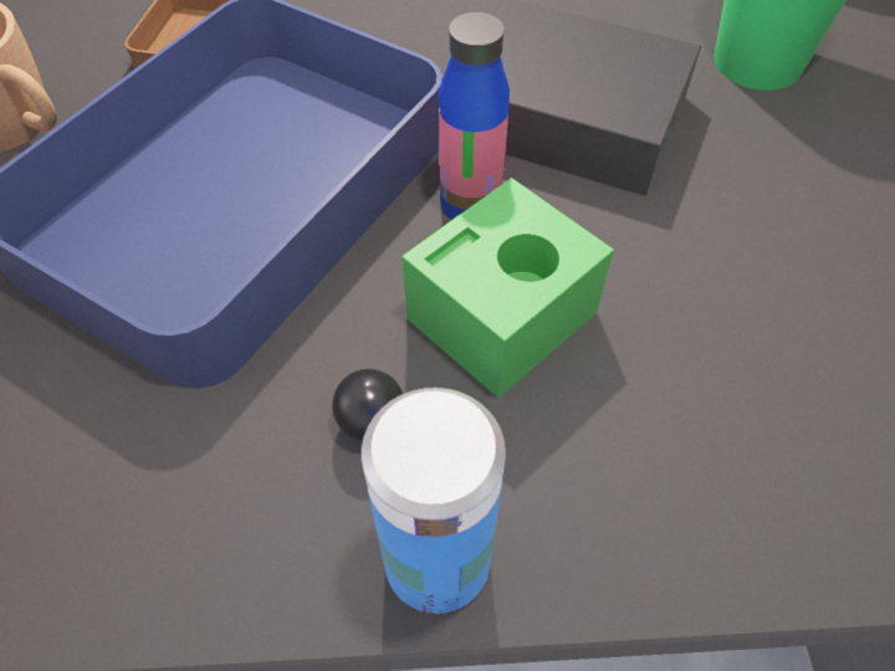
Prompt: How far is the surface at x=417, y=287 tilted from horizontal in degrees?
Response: 90°.

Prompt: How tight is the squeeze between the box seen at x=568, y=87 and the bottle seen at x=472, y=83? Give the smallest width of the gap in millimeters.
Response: 33 millimetres.

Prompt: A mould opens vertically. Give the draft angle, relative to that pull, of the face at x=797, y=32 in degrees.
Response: 7°.

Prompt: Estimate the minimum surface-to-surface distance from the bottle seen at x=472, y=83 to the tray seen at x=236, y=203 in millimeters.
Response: 25 millimetres.

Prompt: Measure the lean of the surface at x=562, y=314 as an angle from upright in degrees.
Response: 0°.

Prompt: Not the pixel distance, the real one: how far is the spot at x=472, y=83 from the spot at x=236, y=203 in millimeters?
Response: 193 millimetres.

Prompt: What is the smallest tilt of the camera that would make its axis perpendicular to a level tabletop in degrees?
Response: 34°.

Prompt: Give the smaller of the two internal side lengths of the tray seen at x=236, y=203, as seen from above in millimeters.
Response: 182 millimetres.

